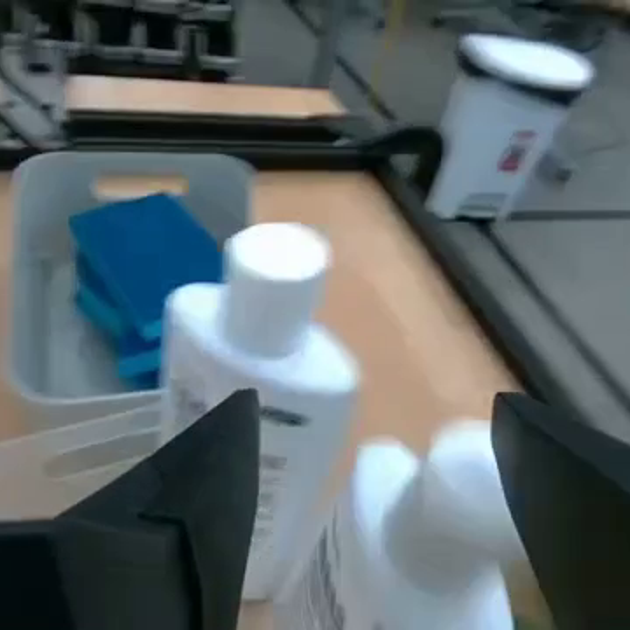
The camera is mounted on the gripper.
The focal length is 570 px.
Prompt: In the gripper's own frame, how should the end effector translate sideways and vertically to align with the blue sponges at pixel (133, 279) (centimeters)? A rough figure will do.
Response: It's 12 centimeters to the left and 3 centimeters down in the gripper's frame.

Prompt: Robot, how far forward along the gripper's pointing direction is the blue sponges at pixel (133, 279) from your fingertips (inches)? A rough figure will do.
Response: 8 inches along the approach axis.

